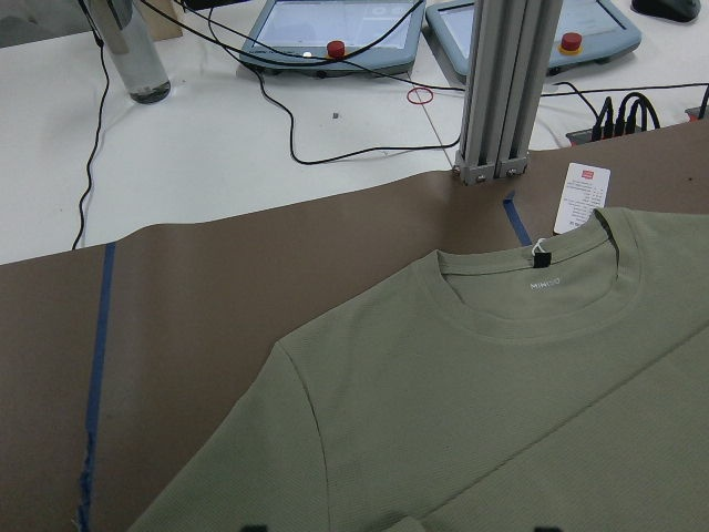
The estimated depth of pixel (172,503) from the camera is 36.8 cm.
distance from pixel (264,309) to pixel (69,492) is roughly 20.1 cm
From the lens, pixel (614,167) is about 52.8 cm away.
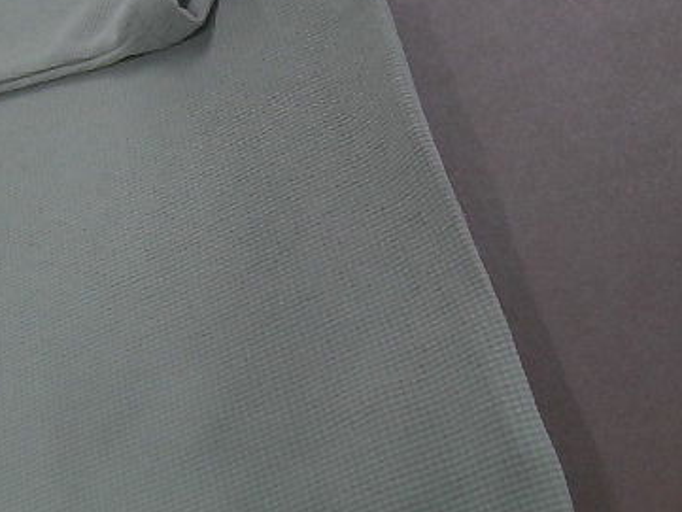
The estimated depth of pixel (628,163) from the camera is 25.8 cm.
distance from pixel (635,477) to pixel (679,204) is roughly 7.7 cm
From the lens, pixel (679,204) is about 24.9 cm away.
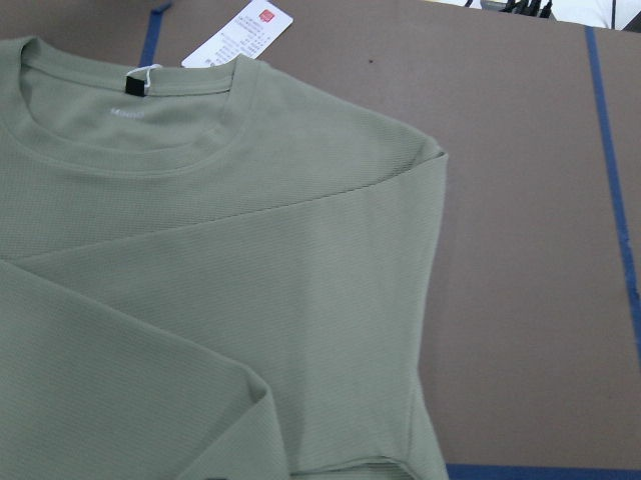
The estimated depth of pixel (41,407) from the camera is 28.1 cm.
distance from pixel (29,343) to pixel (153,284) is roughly 8.2 cm
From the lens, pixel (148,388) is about 29.2 cm away.
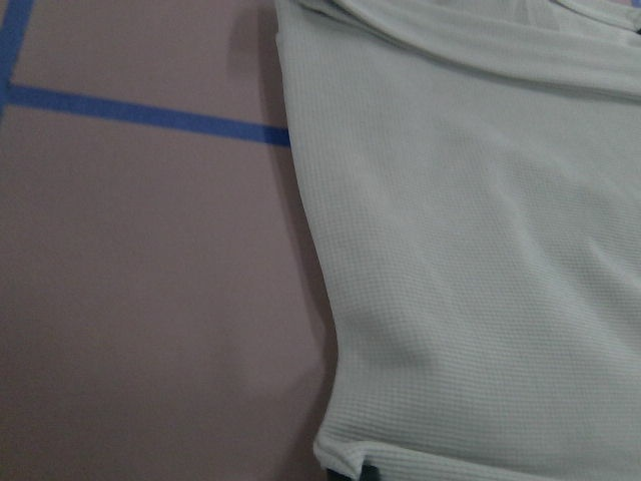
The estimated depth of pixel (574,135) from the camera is 27.7 cm.
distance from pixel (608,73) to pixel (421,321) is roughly 23.2 cm
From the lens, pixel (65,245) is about 18.2 cm away.
